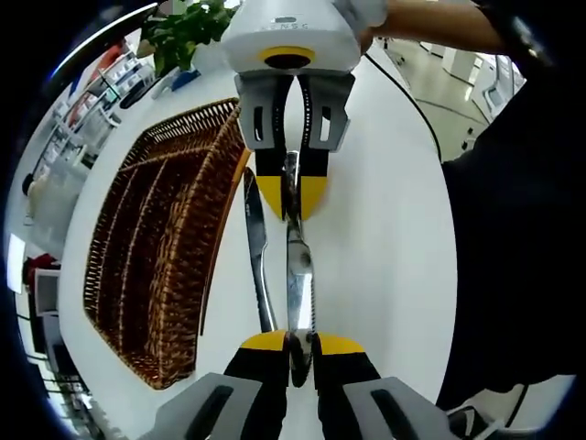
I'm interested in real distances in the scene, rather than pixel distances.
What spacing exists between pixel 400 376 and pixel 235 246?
0.205 meters

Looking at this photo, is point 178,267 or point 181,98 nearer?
point 178,267

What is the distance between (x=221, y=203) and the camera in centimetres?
19.5

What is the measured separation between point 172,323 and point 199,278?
0.054 metres

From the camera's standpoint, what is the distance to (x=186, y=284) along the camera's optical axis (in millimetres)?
149

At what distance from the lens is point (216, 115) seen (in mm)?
225

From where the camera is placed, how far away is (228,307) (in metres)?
0.167

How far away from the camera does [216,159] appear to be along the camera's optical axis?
0.175 metres

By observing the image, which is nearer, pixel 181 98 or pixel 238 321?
pixel 238 321

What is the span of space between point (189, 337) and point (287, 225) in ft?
0.494

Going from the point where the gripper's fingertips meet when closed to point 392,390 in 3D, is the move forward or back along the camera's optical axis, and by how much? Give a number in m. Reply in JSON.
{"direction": "back", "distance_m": 0.079}

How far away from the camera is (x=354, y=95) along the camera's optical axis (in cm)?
24.5

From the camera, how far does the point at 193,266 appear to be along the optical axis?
6.29 inches

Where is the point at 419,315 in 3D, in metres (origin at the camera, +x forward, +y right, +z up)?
(0.142, 0.106, -0.072)

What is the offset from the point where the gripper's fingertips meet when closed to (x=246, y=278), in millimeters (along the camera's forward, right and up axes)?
(50, -51, 11)

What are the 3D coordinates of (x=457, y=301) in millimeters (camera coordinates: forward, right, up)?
(139, 153, -64)

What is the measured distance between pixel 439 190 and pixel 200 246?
264 millimetres

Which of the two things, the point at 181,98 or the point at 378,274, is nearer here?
the point at 378,274

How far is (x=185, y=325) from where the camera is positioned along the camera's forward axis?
144 millimetres

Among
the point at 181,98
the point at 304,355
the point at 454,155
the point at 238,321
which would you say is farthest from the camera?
the point at 454,155

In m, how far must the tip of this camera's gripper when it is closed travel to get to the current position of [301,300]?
0.009

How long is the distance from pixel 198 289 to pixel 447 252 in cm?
25.2

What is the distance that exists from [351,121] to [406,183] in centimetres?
11.6

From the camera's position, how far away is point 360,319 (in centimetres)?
15.0

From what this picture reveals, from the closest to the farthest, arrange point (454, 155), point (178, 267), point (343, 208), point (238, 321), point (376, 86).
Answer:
point (178, 267), point (238, 321), point (343, 208), point (376, 86), point (454, 155)

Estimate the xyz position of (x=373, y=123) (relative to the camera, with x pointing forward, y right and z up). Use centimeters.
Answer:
(21.9, 9.5, 15.4)

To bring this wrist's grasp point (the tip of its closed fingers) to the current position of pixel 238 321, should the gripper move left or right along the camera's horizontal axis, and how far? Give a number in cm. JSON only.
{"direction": "left", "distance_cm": 5.8}
